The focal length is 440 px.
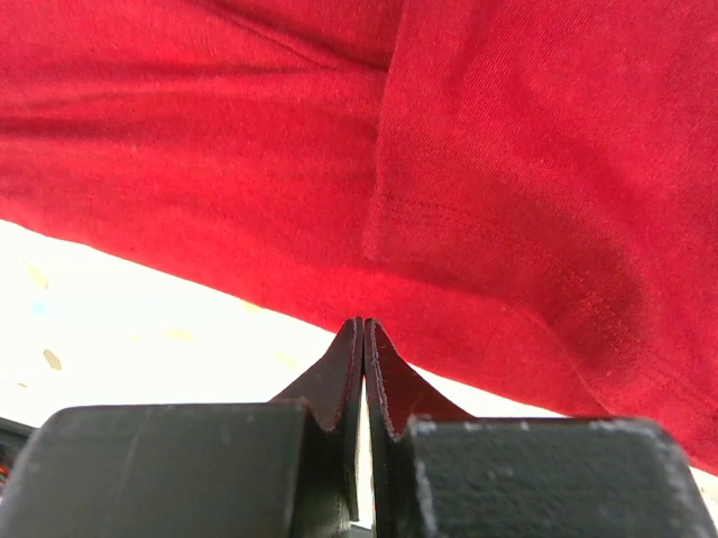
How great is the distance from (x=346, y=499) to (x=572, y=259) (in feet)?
0.37

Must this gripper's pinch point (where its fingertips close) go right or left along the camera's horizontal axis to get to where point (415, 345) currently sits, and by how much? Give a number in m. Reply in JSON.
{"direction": "right", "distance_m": 0.021}

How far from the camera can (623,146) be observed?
12.7 cm

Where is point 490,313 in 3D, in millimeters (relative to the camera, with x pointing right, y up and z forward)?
(47, -14, 170)

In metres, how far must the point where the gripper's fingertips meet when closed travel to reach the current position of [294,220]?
0.05

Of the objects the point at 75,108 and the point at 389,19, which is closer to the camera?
the point at 389,19

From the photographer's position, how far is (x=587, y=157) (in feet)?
0.42

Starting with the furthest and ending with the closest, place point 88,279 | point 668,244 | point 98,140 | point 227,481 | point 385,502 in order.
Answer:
1. point 88,279
2. point 98,140
3. point 668,244
4. point 385,502
5. point 227,481

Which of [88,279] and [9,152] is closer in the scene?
[9,152]

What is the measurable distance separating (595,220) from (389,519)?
4.35 inches

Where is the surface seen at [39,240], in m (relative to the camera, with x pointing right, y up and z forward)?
(-0.164, 0.018, 0.217)

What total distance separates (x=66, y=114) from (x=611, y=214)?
0.19 m

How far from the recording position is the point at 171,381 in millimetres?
257

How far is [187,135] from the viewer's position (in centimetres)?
15.4

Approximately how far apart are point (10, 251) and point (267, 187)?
16.5 cm

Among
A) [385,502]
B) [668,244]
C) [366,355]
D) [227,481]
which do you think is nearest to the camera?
[227,481]

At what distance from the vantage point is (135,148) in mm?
161

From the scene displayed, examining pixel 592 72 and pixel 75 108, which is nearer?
pixel 592 72

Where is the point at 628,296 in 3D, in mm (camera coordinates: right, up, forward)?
(86, -7, 145)

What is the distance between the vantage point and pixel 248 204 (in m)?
0.17

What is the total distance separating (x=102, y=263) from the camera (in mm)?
216

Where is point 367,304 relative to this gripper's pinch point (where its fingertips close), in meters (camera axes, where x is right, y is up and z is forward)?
(0.001, 0.006, 0.031)

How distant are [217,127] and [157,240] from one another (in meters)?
0.06

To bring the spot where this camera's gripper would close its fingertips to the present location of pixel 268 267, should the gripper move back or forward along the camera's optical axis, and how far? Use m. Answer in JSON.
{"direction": "forward", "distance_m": 0.029}

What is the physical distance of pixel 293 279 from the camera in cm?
18.0

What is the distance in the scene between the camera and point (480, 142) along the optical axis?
0.413 ft

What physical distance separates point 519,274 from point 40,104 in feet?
0.60
